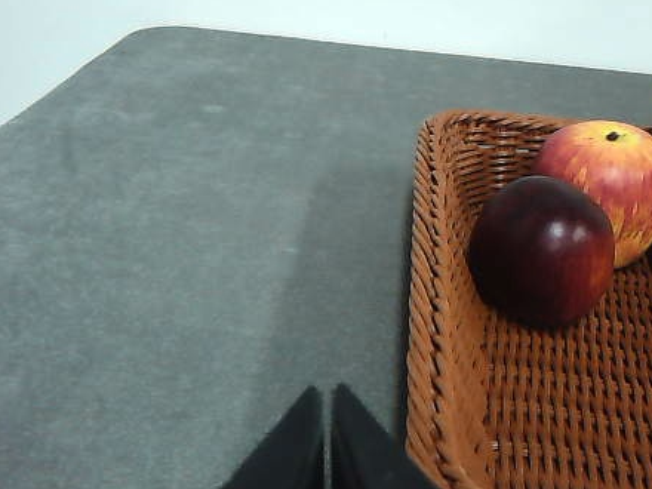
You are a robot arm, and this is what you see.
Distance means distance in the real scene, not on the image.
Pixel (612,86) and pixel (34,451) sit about 23.5 inches from each other.
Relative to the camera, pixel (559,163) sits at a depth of 13.3 inches.
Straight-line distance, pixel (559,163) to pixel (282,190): 6.6 inches.
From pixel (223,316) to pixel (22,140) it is 9.0 inches.
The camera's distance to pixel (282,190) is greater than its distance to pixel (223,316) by 4.3 inches.
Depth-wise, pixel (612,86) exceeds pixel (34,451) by 15.9 inches.
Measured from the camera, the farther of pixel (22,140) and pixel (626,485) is pixel (22,140).
